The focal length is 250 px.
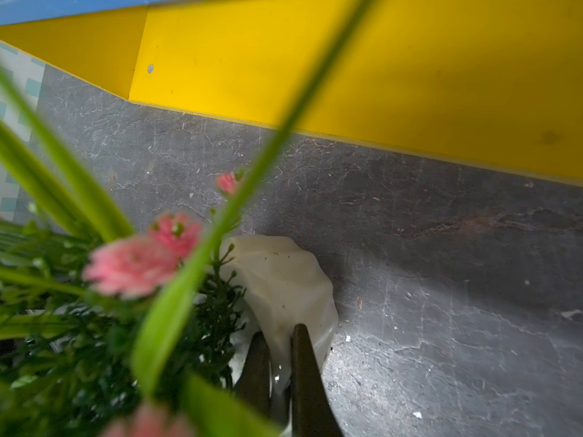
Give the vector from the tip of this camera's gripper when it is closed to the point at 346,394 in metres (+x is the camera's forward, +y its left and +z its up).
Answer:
(0.079, -0.044, -0.065)

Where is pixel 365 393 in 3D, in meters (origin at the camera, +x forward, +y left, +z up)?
(0.170, -0.048, -0.108)

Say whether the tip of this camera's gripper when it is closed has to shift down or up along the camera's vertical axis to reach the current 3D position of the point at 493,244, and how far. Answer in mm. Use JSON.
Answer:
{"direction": "up", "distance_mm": 35}

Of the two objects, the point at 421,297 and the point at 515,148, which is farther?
the point at 421,297

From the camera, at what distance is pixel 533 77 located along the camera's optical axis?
133 millimetres

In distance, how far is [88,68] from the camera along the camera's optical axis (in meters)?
0.24

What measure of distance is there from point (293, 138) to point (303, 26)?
0.08 metres

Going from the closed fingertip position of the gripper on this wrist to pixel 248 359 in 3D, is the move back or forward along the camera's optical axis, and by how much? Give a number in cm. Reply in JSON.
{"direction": "back", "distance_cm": 1.9}

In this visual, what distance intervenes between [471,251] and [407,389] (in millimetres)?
88

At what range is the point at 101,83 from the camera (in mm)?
252

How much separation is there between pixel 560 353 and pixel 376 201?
0.368 feet

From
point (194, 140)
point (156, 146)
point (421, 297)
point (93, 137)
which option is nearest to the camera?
point (421, 297)

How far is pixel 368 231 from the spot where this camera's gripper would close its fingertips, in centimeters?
10.5

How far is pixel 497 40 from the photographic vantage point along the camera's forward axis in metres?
0.14

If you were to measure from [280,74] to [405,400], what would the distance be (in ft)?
0.76

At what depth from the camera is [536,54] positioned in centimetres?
13.3

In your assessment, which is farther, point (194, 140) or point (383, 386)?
point (194, 140)

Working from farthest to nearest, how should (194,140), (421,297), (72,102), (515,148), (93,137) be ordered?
1. (72,102)
2. (93,137)
3. (194,140)
4. (421,297)
5. (515,148)

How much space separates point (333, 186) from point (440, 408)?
14.2 cm

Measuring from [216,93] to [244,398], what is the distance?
22.9 cm

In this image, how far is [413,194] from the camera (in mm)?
163

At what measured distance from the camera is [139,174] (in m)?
0.28

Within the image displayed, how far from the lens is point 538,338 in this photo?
138 mm

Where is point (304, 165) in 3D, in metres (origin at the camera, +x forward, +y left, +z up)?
(0.194, -0.010, 0.040)

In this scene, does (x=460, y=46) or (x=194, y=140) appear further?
(x=194, y=140)

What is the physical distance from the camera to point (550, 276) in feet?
0.45

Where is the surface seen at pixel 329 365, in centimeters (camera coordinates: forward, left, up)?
(18.0, -2.7, -9.7)
